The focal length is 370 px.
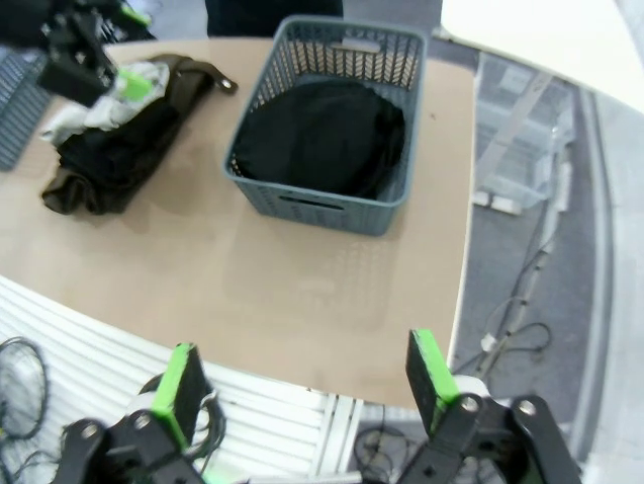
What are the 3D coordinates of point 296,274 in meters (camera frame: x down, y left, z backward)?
(0.045, 0.035, -0.505)

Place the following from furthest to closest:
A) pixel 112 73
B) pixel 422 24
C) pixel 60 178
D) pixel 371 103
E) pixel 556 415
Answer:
pixel 422 24
pixel 556 415
pixel 60 178
pixel 371 103
pixel 112 73

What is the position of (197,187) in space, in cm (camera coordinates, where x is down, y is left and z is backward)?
(-8.7, 19.8, -56.0)

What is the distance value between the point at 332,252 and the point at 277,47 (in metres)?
0.317

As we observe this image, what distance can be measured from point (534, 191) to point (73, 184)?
4.922 feet

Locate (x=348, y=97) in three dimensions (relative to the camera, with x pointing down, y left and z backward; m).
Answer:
(-0.188, -0.034, -0.455)

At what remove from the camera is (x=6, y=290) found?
0.685 metres

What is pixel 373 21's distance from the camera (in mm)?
1863

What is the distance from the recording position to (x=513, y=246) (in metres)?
1.402

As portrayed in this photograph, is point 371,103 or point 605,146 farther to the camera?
point 605,146

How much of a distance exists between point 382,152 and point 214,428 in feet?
1.708

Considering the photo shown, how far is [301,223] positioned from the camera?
52.7cm

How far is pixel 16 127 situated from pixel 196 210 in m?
0.547

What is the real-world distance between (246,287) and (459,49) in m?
1.898

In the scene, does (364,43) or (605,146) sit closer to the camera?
(364,43)

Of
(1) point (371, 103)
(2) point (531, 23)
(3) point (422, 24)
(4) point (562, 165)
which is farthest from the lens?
(3) point (422, 24)

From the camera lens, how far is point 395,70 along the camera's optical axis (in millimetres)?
562

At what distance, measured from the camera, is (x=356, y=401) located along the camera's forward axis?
1.874ft

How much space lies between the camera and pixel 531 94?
82.6cm

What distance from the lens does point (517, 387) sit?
122.3 cm

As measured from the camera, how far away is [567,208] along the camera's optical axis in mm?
1434

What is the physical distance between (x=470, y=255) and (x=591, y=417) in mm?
891

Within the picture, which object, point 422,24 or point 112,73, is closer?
point 112,73
